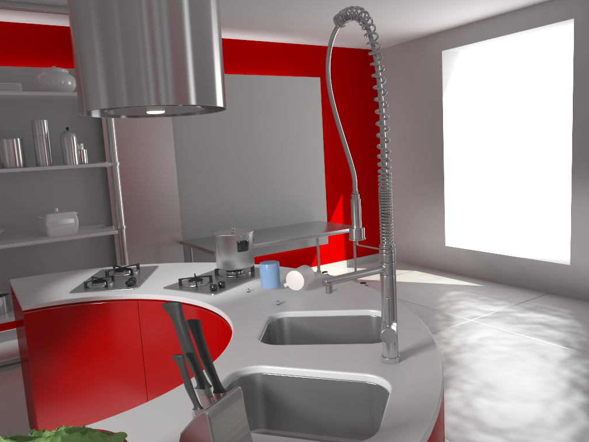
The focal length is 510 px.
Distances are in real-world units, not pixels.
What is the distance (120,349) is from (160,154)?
2613 mm

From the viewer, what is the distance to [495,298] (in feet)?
15.4

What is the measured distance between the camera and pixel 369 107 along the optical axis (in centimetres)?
626

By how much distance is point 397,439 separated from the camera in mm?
989

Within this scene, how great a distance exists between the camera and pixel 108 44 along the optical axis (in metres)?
2.00

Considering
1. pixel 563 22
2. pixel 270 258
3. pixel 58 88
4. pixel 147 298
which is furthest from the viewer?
pixel 270 258

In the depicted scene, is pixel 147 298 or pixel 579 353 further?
pixel 579 353

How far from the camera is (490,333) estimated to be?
387 cm

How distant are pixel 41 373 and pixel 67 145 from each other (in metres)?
2.03

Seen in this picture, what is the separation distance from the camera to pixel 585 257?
444 cm

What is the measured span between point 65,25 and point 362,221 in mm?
3811

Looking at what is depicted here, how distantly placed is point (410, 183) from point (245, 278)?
162 inches

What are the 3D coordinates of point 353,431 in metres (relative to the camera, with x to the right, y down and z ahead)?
(0.15, 0.54, 1.31)

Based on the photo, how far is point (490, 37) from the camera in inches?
195

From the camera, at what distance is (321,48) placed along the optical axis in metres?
5.80

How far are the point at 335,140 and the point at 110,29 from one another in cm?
421

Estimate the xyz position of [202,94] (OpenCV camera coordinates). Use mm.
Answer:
(-380, -525, 2134)

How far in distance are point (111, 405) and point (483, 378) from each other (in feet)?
7.07

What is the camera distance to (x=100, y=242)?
4.37m

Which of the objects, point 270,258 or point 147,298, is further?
point 270,258

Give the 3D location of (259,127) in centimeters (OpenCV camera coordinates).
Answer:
(-35, -93, 512)

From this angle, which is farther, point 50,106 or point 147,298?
point 50,106

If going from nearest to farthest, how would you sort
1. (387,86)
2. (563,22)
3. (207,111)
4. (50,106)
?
1. (207,111)
2. (50,106)
3. (563,22)
4. (387,86)
